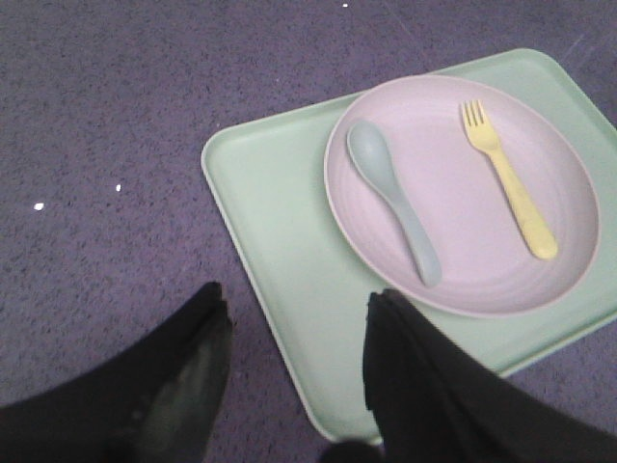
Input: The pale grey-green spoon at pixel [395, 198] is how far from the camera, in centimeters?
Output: 37.5 cm
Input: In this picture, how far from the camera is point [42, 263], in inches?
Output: 13.2 in
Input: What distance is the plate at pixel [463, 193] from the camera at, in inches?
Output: 15.9 in
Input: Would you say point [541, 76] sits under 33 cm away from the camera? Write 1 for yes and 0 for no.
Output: 0
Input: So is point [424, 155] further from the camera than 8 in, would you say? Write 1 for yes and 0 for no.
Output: 1
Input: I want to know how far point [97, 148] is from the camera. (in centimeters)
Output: 38.4 cm
